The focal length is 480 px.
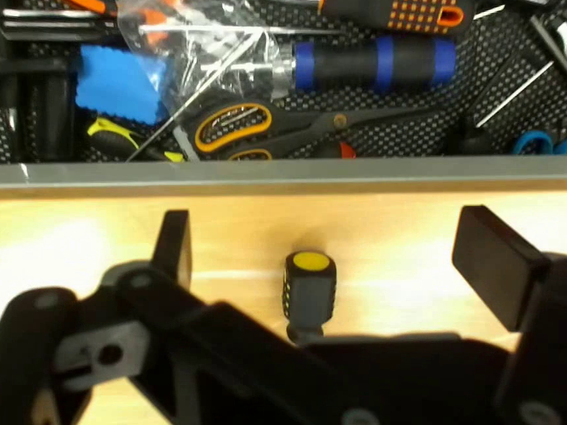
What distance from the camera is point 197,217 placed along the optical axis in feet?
0.991

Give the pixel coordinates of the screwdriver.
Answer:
(310, 290)

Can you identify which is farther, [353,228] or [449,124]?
[449,124]

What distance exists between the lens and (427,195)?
30.4cm

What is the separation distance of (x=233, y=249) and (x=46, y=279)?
0.120 meters

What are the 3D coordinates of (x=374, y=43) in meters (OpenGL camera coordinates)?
(0.076, 0.143, -0.414)

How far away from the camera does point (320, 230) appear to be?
1.016 ft

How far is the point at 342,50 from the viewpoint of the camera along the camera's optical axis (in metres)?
0.413

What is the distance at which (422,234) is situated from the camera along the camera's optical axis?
1.027 ft

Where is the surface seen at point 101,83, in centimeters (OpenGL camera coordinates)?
(-15.5, 11.0, -40.2)

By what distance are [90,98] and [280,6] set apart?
17.8 cm

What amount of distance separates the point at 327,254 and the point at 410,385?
0.764ft

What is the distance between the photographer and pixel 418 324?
338mm

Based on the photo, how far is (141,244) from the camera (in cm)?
29.3

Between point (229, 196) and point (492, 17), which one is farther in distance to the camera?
point (492, 17)

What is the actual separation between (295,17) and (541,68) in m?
0.232

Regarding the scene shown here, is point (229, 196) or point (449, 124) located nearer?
point (229, 196)

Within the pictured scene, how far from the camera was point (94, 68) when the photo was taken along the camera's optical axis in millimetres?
397
